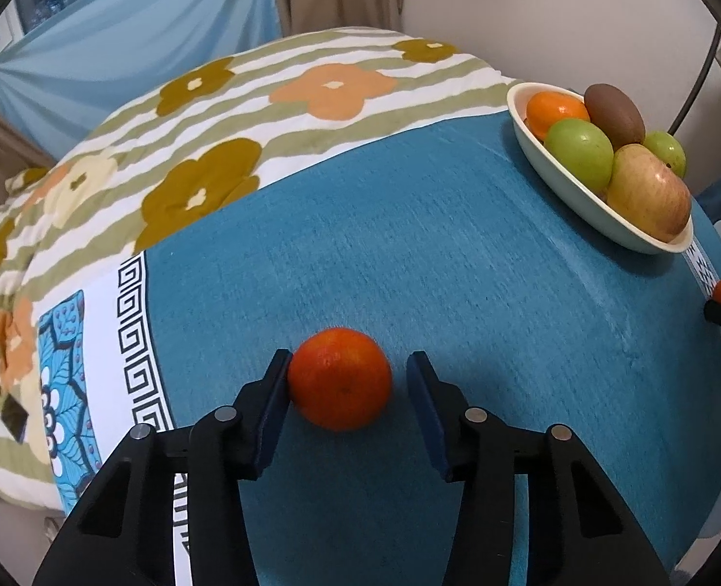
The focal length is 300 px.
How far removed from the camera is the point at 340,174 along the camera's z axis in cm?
18.0

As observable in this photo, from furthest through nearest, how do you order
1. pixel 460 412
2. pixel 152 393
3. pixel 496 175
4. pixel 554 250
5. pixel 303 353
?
pixel 496 175 > pixel 554 250 > pixel 152 393 > pixel 303 353 > pixel 460 412

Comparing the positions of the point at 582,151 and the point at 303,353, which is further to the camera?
the point at 582,151

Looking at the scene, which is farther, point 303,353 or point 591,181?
point 591,181

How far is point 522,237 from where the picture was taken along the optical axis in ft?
0.507

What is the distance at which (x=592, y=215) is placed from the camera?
13.6cm

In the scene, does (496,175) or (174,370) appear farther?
(496,175)

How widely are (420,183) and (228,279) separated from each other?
0.127 m

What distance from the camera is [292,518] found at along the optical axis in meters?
0.096

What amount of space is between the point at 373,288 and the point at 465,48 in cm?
116.1

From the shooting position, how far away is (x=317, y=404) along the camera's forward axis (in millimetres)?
92

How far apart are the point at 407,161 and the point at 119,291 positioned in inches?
8.24

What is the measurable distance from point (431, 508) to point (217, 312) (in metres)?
0.136

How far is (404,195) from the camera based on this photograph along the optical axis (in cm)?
17.0

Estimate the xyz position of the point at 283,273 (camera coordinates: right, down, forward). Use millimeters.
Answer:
(-39, -10, 149)

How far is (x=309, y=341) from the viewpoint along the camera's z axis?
4.02 inches

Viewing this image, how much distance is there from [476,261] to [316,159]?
1.288 ft

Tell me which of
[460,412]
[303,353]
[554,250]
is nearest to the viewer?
[460,412]

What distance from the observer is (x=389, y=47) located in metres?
0.687

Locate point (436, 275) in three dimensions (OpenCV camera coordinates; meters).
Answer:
(0.038, -0.009, 0.145)

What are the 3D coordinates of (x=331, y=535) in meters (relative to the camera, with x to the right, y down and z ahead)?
(-0.011, 0.101, 0.093)

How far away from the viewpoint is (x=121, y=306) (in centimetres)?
14.1

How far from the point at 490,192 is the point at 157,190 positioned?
0.560m
